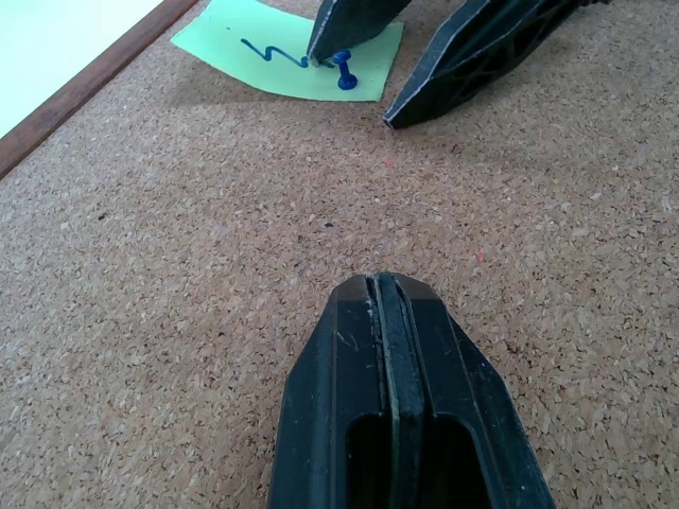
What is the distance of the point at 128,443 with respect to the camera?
9.7cm

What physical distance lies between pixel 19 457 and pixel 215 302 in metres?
0.058

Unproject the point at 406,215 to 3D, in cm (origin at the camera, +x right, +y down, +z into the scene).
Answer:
(2.0, -1.2, 12.1)

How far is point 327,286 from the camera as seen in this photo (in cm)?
11.2

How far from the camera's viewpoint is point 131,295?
0.120m

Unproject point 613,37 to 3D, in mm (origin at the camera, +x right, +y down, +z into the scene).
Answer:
(100, -80, 150)

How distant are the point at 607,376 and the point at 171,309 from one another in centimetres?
10.8

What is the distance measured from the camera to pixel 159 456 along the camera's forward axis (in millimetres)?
94

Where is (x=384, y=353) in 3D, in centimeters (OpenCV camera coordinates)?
(0.7, 1.6, 6.8)

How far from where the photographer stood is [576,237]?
0.108 meters

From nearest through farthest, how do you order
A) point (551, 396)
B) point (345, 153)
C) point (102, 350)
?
point (551, 396), point (102, 350), point (345, 153)

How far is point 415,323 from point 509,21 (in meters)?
0.101

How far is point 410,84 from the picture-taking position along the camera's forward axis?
13.4 centimetres

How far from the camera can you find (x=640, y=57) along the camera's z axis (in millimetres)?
142

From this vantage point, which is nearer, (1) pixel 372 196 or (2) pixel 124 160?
(1) pixel 372 196

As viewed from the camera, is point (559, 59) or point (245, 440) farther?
point (559, 59)

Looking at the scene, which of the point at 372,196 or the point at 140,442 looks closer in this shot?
the point at 140,442

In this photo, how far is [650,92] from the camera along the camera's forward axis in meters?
0.132

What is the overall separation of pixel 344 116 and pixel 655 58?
0.354 ft

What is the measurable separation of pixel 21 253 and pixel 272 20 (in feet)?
0.441

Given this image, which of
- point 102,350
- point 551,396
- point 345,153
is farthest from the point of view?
point 345,153

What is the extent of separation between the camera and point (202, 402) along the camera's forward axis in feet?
0.327

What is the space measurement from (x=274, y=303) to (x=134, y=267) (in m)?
0.048
